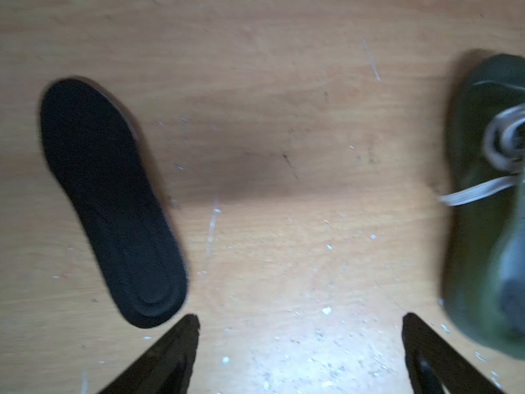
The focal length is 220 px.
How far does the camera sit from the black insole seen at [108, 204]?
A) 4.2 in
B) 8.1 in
B)
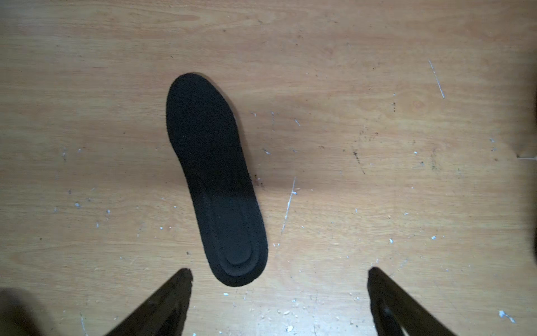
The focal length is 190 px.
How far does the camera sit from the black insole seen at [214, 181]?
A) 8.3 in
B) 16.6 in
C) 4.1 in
A)
